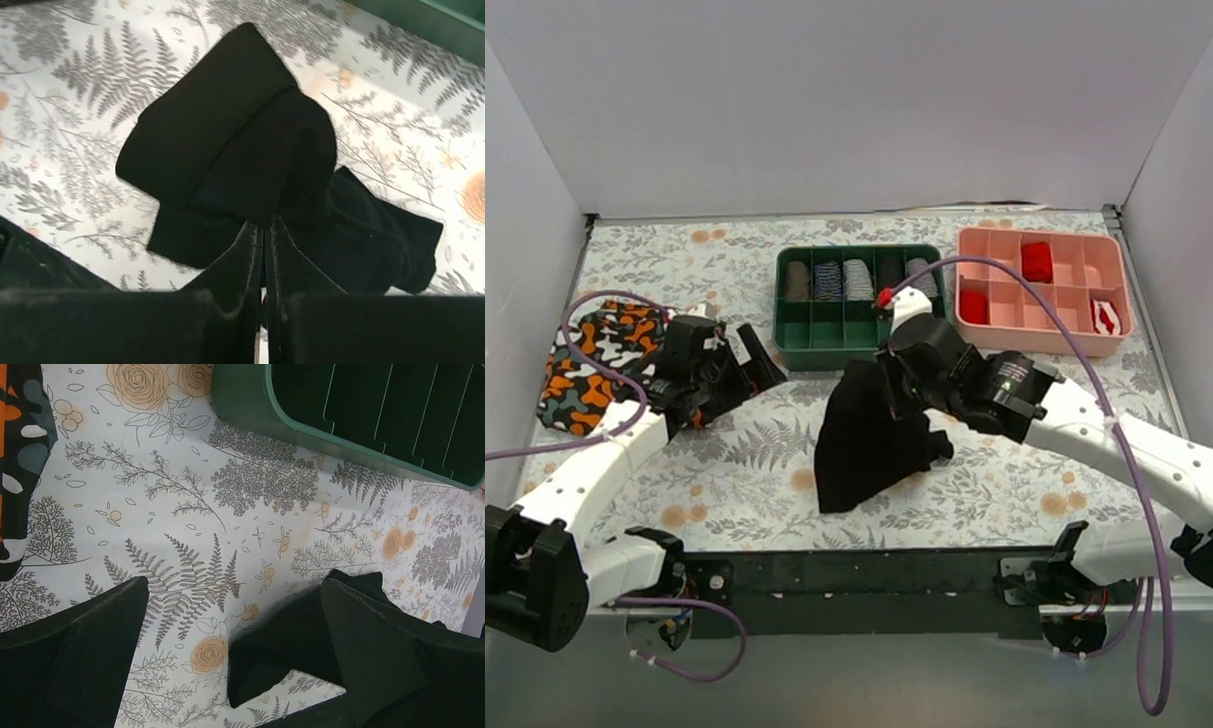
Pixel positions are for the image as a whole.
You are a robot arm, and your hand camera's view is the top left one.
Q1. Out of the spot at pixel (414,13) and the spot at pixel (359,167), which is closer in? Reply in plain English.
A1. Looks like the spot at pixel (414,13).

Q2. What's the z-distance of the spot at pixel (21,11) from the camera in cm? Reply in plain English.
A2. 38.9 cm or so.

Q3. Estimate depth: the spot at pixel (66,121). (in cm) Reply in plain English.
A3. About 38.5 cm.

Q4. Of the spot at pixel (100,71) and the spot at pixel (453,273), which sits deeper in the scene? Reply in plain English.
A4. Looks like the spot at pixel (100,71).

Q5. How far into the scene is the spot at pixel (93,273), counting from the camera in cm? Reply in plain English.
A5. It's about 39.1 cm away.

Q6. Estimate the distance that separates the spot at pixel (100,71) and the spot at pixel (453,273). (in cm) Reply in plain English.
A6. I get 35.8 cm.

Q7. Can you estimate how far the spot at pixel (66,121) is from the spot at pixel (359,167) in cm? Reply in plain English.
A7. They're about 27.4 cm apart.

